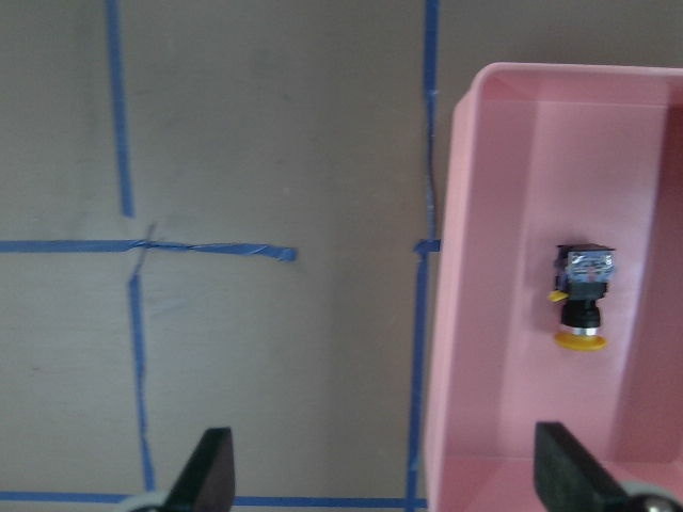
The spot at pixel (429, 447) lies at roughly 396 mm from the camera.
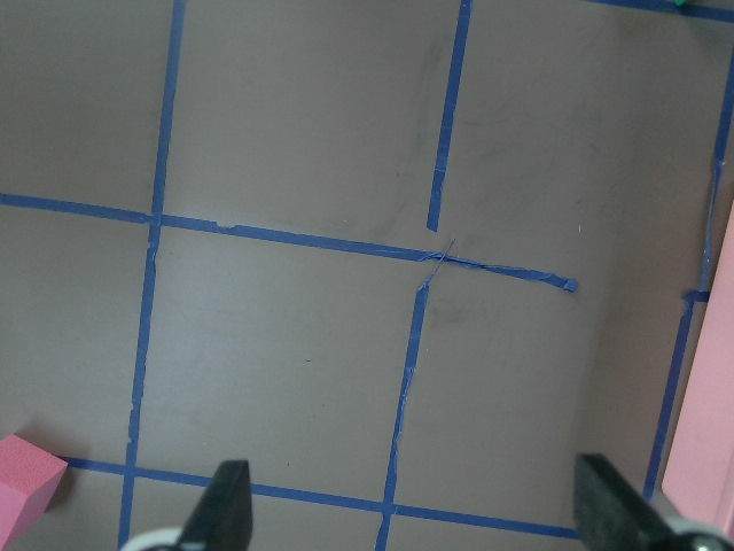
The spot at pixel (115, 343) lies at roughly 484 mm from the camera.
